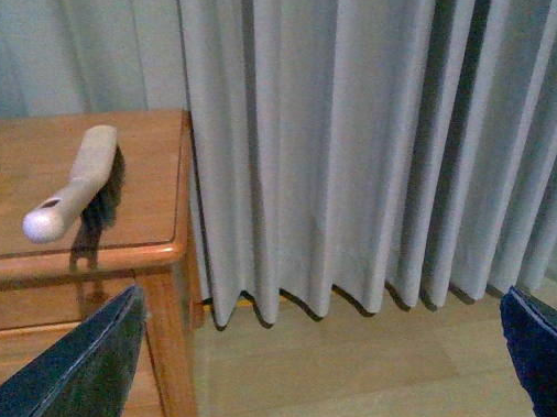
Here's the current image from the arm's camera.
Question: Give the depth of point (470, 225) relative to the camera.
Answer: around 1.011 m

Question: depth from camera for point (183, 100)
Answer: around 0.771 m

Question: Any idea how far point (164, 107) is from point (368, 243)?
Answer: around 0.527 m

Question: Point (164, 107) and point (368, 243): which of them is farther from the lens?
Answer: point (368, 243)

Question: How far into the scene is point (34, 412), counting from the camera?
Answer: around 0.064 m

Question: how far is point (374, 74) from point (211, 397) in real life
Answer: around 0.695 m

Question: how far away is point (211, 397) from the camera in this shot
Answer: around 0.864 m

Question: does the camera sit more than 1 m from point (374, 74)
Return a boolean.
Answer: false

